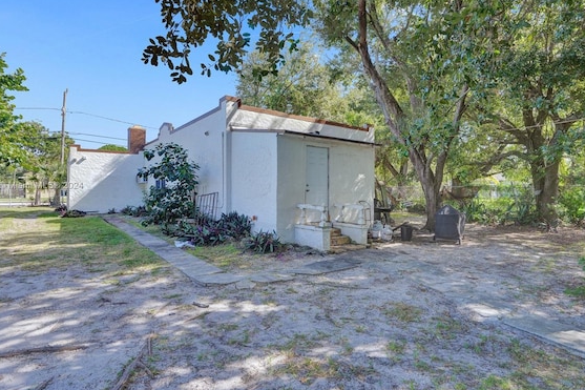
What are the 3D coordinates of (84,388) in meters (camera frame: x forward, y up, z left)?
(2.47, -1.50, 1.61)

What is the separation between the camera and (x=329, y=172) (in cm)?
952

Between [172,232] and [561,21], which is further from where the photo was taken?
[172,232]

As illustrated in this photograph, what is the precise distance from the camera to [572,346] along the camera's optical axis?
10.8ft

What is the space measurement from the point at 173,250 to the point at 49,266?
2.46 meters

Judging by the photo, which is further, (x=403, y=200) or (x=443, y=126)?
(x=403, y=200)

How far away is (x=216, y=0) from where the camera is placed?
289 cm

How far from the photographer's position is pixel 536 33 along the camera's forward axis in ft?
30.2

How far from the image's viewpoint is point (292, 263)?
22.0 feet

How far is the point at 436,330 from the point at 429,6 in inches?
170

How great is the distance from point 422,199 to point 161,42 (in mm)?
19288

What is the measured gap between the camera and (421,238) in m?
10.4

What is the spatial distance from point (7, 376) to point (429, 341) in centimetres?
384

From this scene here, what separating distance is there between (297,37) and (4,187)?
33.0 metres

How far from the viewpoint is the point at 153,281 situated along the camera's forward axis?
212 inches

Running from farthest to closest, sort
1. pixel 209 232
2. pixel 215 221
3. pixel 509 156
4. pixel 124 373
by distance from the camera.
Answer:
pixel 509 156 → pixel 215 221 → pixel 209 232 → pixel 124 373

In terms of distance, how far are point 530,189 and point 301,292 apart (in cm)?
1296

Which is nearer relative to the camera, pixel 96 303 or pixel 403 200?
pixel 96 303

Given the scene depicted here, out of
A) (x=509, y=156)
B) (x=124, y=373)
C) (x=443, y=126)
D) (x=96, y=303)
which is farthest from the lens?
(x=509, y=156)

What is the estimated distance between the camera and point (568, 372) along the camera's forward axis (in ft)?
9.26

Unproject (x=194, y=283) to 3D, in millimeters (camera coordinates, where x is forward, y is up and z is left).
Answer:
(5274, -1453, 1619)

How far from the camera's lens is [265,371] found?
277 cm

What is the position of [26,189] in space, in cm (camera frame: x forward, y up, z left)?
(2764, 48, 2355)
